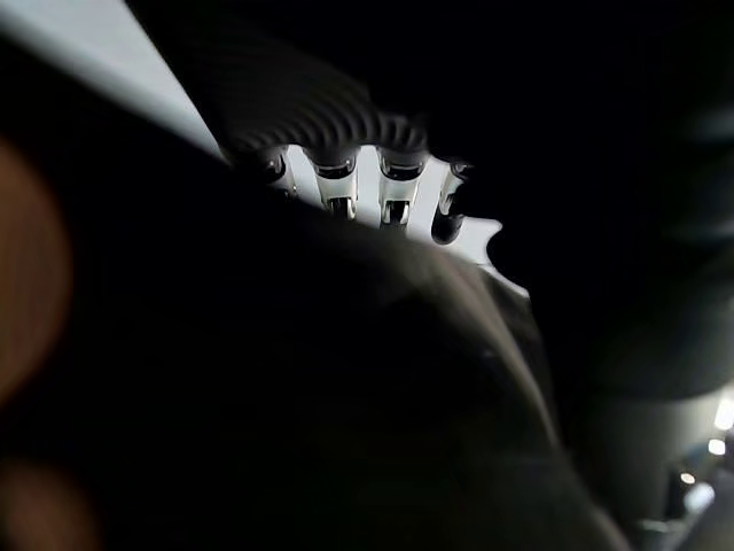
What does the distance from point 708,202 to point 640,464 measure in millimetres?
47

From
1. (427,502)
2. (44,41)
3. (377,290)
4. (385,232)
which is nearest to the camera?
(427,502)

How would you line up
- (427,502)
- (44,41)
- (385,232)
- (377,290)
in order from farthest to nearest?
1. (44,41)
2. (385,232)
3. (377,290)
4. (427,502)

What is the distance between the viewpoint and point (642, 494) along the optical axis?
69 millimetres

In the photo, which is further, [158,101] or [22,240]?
[158,101]

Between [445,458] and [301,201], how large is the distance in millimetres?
77

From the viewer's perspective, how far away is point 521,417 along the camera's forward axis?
0.100 meters

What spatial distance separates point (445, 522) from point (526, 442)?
0.104ft

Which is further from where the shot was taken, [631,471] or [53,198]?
[53,198]

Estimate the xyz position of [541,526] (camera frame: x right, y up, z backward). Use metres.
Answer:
(0.038, -0.052, -0.082)

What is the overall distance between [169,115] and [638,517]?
12.08 inches

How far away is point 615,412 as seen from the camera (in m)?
0.061

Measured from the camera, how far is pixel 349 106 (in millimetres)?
55

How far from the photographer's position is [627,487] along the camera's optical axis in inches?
2.73

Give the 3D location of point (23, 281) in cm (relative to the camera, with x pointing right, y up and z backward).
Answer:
(-8.4, 0.4, -8.6)

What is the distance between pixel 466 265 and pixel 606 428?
89 millimetres

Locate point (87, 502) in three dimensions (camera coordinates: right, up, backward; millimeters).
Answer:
(-58, -42, -73)

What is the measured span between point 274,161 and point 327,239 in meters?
0.022

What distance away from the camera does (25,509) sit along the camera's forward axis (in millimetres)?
49

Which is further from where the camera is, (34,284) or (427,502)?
(34,284)

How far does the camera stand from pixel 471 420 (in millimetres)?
96

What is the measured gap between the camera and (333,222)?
4.02 inches

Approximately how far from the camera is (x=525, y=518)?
0.082 metres
